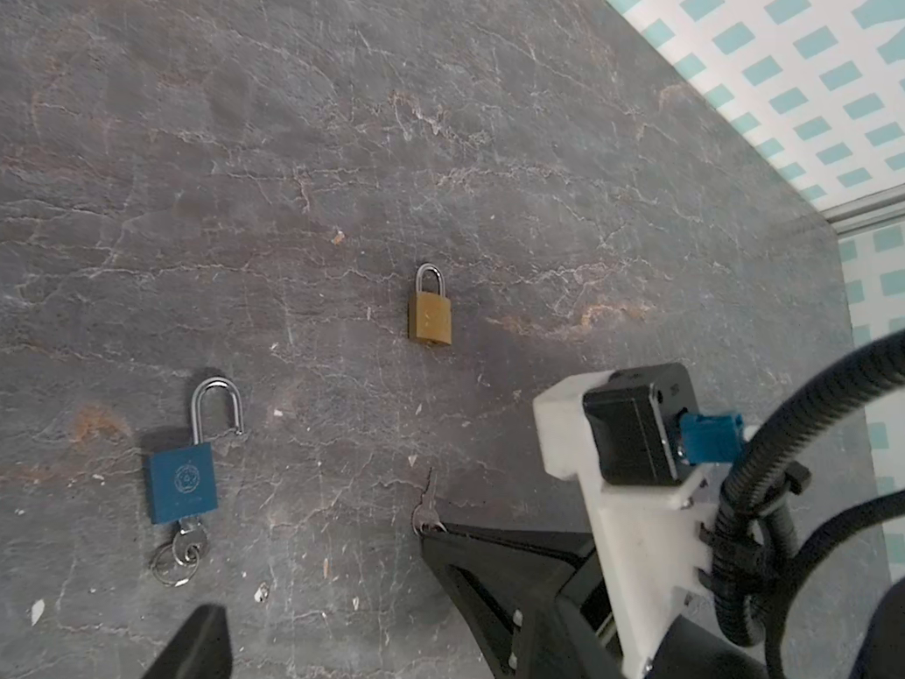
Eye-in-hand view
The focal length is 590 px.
If the image is read out row by row starting from the top, is the blue padlock at pixel column 178, row 470 reached after the brass padlock at pixel column 429, row 306?
yes
Were the blue padlock at pixel column 178, row 470 swapped with the brass padlock at pixel column 429, row 306, would the blue padlock at pixel column 178, row 470 move toward the right side of the frame?
yes
If the brass padlock at pixel column 429, row 306 were slid straight toward the blue padlock at pixel column 178, row 470, would it move right or left across the image?
left
